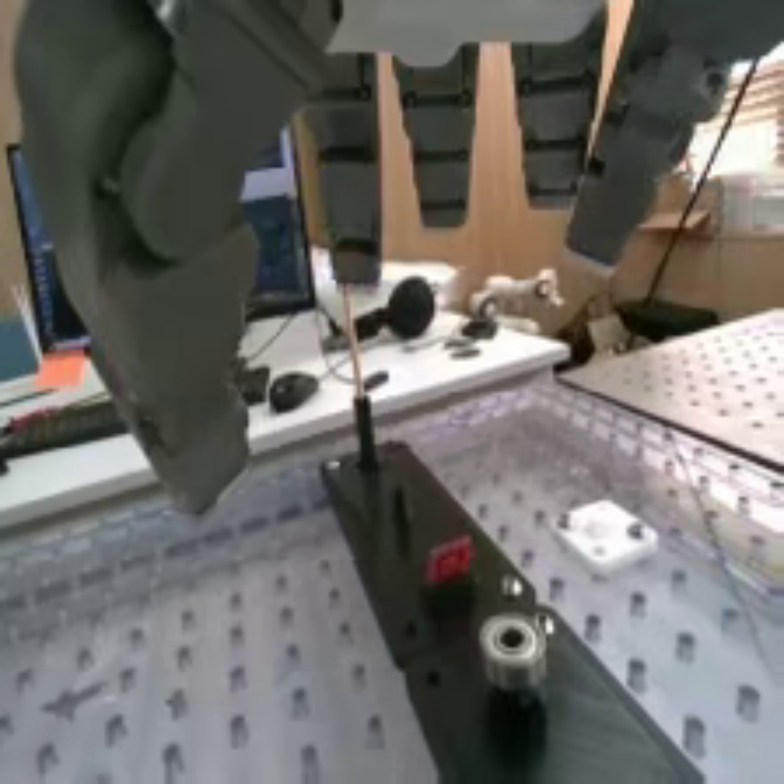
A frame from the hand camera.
Input: When painting this scene from back to front, would the monitor be painted after the metal bearing?
Output: no
Input: If a function returns true when its first argument is farther from the camera, does `check(the monitor, the metal bearing)` return true?
Output: yes
Input: In the camera image, the metal bearing is present on which side of the monitor: left or right?
Output: right
Input: If a tool must reach the metal bearing from the side facing the monitor, is that right or left, from the camera's view?
Output: left
